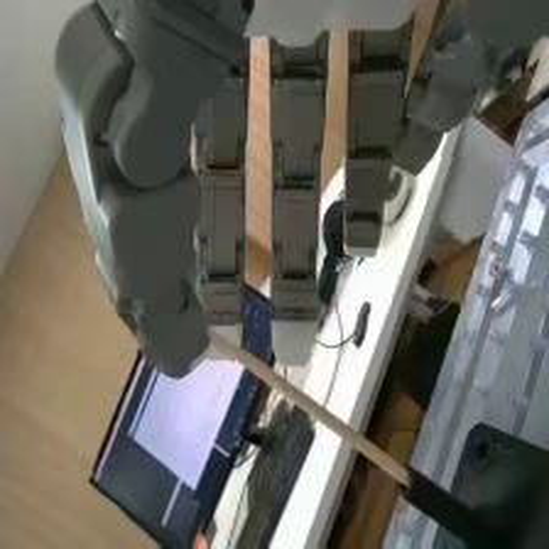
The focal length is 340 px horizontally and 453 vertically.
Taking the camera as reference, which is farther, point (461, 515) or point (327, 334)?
point (327, 334)

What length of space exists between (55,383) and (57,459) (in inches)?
15.32

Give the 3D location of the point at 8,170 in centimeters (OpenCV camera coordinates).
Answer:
(-164.8, -47.4, 203.7)

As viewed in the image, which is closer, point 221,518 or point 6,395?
point 221,518

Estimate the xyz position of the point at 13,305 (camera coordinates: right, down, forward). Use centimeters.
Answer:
(-188.7, 17.2, 237.4)

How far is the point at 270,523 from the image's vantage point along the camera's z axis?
615 millimetres

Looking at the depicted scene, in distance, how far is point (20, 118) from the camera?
1955 mm

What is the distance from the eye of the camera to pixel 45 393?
2.33m

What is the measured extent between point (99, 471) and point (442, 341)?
903 mm

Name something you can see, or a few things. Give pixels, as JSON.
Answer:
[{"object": "chopstick", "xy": [324, 417]}]

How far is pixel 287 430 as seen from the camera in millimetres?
735

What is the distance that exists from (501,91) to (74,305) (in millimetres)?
2812

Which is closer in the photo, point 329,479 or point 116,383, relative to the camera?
point 329,479

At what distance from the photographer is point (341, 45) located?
8.898 ft

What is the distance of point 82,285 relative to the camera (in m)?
2.43

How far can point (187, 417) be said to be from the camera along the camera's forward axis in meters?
0.85

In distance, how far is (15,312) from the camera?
2370 millimetres

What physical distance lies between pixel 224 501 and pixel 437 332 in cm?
85.4
